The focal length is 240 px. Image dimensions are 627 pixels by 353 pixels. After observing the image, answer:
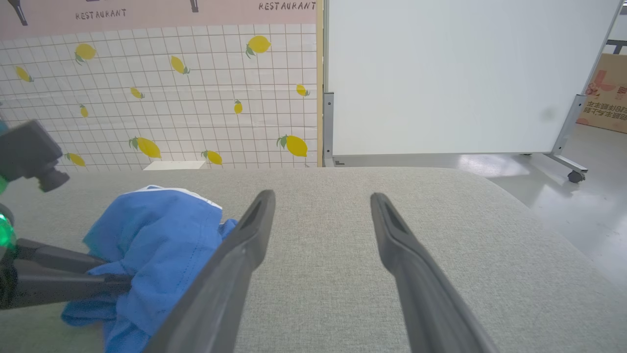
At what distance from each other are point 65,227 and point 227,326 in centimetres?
38.7

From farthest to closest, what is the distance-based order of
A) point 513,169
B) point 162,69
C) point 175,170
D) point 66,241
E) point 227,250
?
1. point 513,169
2. point 162,69
3. point 175,170
4. point 66,241
5. point 227,250

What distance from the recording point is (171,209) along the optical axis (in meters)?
0.22

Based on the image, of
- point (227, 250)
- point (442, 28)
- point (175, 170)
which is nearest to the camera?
point (227, 250)

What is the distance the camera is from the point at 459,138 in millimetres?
1108

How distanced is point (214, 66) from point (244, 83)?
110 mm

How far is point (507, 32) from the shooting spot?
89.0 cm

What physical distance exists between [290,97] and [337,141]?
0.34 metres

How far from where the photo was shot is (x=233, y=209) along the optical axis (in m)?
0.33

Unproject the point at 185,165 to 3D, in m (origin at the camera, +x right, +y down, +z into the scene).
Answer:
(-0.507, -0.038, 0.955)

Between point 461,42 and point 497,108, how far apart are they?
0.34m

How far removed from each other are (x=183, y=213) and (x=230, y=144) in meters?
0.77

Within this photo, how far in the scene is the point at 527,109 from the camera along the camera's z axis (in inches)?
40.76

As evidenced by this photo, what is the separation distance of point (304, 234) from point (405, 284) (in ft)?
0.75

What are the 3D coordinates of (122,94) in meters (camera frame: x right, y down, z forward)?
(-0.690, -0.292, 0.851)

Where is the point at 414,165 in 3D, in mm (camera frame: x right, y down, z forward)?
(489, -46, 1177)

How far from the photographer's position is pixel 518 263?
0.26 m

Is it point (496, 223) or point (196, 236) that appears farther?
point (496, 223)

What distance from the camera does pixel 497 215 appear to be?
1.104 feet

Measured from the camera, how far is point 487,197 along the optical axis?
0.38 meters

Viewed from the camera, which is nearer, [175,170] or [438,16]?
[175,170]

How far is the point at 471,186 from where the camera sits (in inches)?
16.08

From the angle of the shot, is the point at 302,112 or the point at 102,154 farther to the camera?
the point at 102,154
